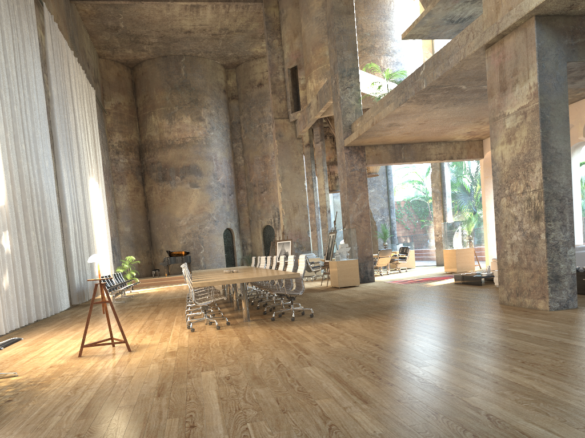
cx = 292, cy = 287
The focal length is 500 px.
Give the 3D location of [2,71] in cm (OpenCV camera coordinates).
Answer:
(-588, -438, 1017)

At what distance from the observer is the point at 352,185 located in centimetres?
1406

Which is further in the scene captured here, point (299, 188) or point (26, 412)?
point (299, 188)

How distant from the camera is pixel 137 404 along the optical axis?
13.1 ft

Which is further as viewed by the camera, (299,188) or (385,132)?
(299,188)

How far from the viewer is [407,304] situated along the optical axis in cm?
868

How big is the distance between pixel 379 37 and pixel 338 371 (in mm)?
15476

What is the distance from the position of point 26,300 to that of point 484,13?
9.75m

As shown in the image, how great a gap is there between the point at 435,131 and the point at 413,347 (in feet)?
30.7

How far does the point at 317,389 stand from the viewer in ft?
13.1

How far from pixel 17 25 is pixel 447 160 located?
11.4m

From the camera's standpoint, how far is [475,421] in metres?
3.00

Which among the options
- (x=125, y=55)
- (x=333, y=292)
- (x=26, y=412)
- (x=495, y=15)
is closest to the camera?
(x=26, y=412)

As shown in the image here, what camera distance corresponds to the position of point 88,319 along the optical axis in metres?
6.41

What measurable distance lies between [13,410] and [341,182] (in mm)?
11731

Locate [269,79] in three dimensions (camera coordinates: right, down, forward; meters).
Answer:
(-0.92, -8.47, 20.49)

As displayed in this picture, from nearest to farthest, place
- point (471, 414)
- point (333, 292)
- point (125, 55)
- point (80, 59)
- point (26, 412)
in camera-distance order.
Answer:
point (471, 414) → point (26, 412) → point (333, 292) → point (80, 59) → point (125, 55)

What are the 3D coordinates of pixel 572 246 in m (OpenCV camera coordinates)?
(3.77, -0.54, 6.75)

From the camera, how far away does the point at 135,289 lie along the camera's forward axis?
21789 mm

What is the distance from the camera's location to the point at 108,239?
2122 centimetres

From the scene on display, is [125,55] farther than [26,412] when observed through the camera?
Yes

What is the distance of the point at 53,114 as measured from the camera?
1427 cm

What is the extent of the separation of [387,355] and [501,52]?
5.06m
